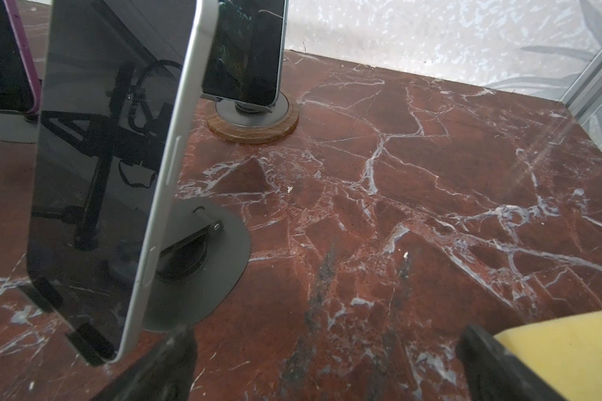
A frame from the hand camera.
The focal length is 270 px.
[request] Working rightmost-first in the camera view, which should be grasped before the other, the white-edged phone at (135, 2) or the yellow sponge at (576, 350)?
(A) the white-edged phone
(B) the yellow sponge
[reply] (B) the yellow sponge
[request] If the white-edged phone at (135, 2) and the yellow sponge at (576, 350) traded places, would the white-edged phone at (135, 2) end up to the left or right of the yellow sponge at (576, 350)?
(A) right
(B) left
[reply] (A) right
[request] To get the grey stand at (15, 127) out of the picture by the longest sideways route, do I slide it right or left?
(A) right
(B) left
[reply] (A) right
